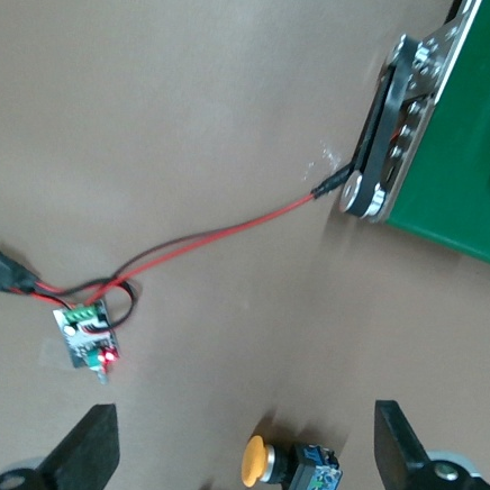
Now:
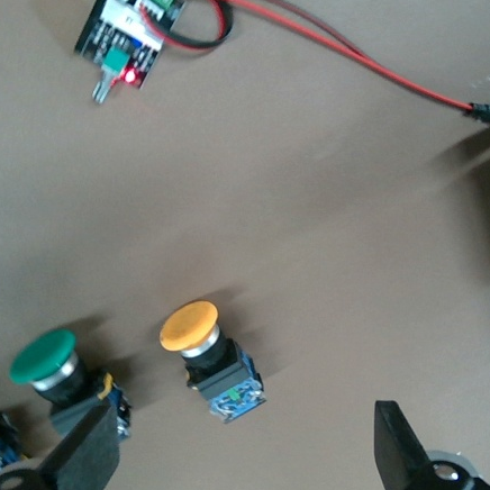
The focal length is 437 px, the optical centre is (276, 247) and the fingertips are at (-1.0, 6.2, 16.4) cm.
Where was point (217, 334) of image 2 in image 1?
[273, 454]
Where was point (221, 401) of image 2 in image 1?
out of view
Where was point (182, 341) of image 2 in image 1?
[251, 477]
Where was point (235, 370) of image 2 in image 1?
[303, 469]
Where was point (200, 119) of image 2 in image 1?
[165, 342]
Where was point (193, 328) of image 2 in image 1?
[253, 464]
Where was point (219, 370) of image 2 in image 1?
[293, 475]
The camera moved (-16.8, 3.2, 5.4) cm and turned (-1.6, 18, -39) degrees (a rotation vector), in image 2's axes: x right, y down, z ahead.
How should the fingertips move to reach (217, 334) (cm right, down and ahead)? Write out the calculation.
Match in image 1: (273, 454)
Lens distortion: small
With the camera's turn undone = (273, 454) rotated by (1.6, -18, 39) degrees = (0, 360)
Disparity in x = 0 - 217 = -217 px
Pixels from centre = 0 - 276 = -276 px
Depth = (focal length * move right - pixels from centre * move ahead) / disparity = (437 * (-16.8) - (-276) * 5.4) / (-217) = (-7341.6 - (-1490.4)) / (-217) = -5851.2 / (-217) = 27.0 cm
Right of the camera = (x - centre x) * depth / focal length = (217 - 276) * 27.0 / 437 = -3.6 cm
Down from the camera = (y - centre y) * depth / focal length = (334 - 247) * 27.0 / 437 = 5.4 cm
From the fingertips = (right, down, depth) - fingertips = (-3.6, 5.4, 27.0) - (-1.0, 6.2, 16.4) = (-2.6, -0.8, 10.6) cm
If I closed now, would that point be between the fingertips? no
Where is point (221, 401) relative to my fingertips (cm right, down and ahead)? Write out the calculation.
Match in image 1: out of view, so can't triangulate
Depth ≈ 28.1 cm
Right of the camera = (x - centre x) * depth / focal length = (221 - 276) * 28.1 / 437 = -3.5 cm
Down from the camera = (y - centre y) * depth / focal length = (401 - 247) * 28.1 / 437 = 9.9 cm
From the fingertips = (right, down, depth) - fingertips = (-3.5, 9.9, 28.1) - (-1.0, 6.2, 16.4) = (-2.5, 3.7, 11.7) cm
If I closed now, would that point be between the fingertips? no
